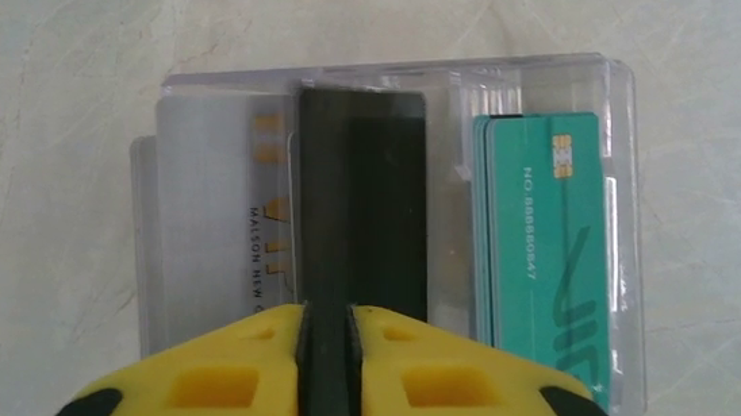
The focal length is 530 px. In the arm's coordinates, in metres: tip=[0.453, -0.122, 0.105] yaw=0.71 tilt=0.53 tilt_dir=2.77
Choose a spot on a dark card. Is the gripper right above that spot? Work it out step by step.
Dark card: pixel (361, 200)
Going straight down, the gripper lands at: (358, 295)
Offset right in the image ≈ 0.000 m
Offset up in the image ≈ 0.020 m
Image right, in the arm's axes = (cos(yaw), sin(yaw)) = (cos(0.71), sin(0.71)) = (0.758, 0.652)
Image up, in the arm's axes = (-sin(yaw), cos(yaw)) = (-0.652, 0.758)
Move = offset right · image right + offset up · image up = 0.000 · (0.758, 0.652) + 0.020 · (-0.652, 0.758) = (-0.013, 0.015) m
New position = tip + move = (0.453, -0.122) + (-0.013, 0.015) = (0.440, -0.107) m
Length of the move = √((-0.013)² + 0.015²) = 0.01985 m
Lined up (within 0.02 m)? 0.01985 < 0.02, so yes
